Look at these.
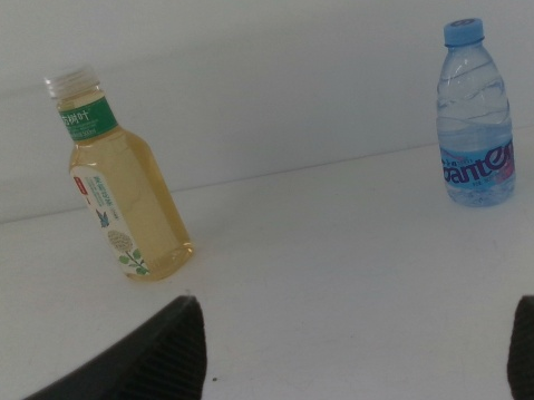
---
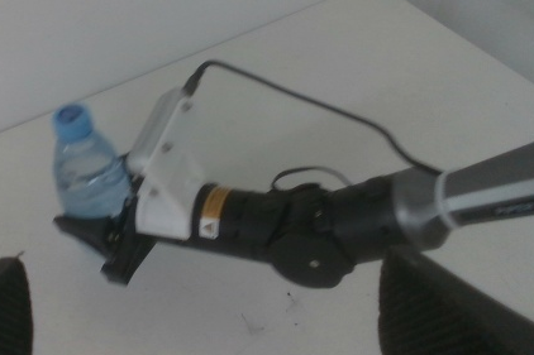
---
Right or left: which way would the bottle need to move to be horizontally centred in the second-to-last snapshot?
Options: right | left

right

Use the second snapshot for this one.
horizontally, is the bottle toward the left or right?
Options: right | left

left

